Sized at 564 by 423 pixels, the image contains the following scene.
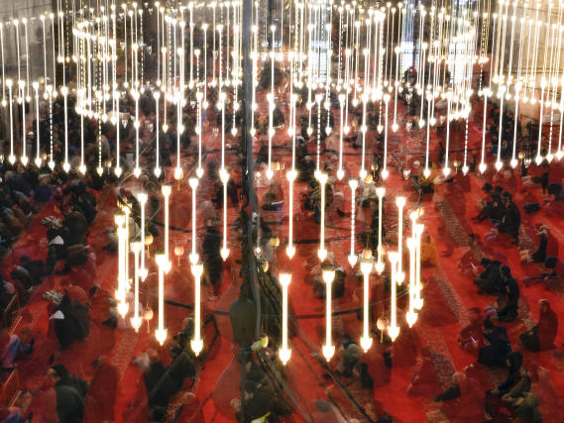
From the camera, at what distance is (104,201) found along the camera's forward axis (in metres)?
13.4

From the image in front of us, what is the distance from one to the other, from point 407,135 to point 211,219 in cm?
673

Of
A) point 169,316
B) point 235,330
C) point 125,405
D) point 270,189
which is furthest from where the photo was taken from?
point 270,189

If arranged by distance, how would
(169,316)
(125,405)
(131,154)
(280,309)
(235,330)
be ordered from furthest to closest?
(131,154)
(169,316)
(125,405)
(280,309)
(235,330)

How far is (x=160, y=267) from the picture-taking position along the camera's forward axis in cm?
397

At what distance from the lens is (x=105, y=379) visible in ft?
24.4

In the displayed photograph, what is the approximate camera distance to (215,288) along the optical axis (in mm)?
9891

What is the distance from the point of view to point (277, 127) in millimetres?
15700

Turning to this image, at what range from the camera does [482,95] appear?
20673 millimetres

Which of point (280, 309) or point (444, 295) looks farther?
point (444, 295)

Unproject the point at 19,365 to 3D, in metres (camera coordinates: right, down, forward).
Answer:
(-2.63, 1.54, 8.31)

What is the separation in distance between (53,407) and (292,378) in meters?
2.08

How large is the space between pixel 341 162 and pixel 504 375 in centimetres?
321

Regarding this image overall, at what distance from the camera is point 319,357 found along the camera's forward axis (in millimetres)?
4071

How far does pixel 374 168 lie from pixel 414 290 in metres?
7.41

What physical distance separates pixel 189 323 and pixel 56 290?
241cm

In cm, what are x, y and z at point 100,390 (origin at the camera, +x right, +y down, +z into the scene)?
(-161, 160, 738)

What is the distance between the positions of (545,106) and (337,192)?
622cm

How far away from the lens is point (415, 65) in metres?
23.1

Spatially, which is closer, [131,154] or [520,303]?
[520,303]

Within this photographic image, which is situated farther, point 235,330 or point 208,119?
point 208,119

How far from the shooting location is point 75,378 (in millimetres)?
7093

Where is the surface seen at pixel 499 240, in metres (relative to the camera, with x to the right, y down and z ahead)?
(3.05, 0.40, 11.71)
